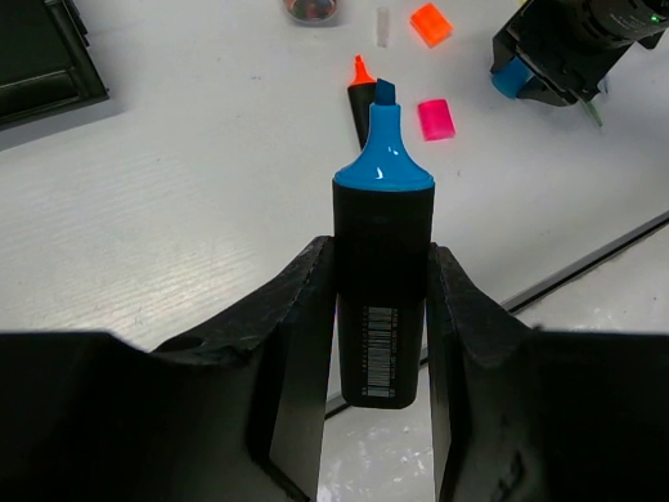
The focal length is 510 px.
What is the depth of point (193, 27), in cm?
38.5
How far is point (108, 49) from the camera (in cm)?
36.3
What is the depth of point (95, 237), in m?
0.334
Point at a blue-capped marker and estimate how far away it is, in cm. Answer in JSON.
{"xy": [384, 192], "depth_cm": 13.4}
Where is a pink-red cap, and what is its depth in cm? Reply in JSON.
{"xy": [435, 116], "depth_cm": 41.6}
